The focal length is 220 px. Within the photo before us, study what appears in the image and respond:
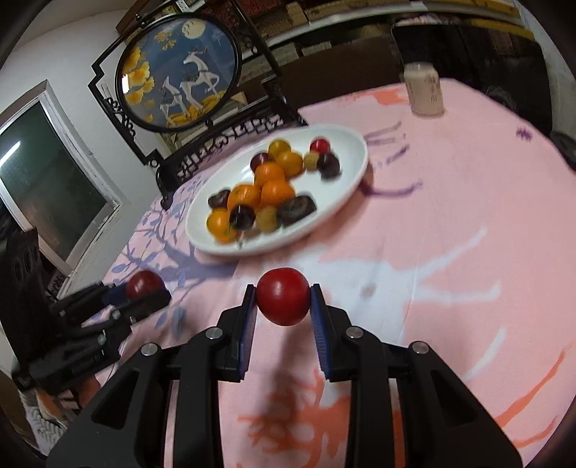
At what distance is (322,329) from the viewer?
8.4cm

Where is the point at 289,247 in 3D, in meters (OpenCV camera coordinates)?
(0.004, 0.012, 0.218)

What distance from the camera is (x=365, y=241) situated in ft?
0.605

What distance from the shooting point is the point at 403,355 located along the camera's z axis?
69 millimetres

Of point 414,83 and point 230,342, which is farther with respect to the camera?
point 414,83

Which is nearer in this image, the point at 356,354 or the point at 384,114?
the point at 356,354

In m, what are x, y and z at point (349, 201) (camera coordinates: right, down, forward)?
(0.068, -0.036, 0.227)

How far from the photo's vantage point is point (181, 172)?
516 mm

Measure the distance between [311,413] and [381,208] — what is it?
0.184 metres

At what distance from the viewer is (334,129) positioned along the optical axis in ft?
0.956

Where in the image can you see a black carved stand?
(180, 72)

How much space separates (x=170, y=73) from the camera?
1.139ft

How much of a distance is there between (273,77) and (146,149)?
1.225 meters

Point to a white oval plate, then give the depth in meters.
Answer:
[346, 173], 0.248 meters

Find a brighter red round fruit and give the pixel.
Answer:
(283, 293)

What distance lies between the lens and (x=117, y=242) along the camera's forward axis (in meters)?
1.057

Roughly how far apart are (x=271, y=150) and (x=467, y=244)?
293 millimetres

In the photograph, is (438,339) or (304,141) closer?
(438,339)

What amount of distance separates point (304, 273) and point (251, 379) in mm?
100

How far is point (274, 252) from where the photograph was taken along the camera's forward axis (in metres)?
0.222
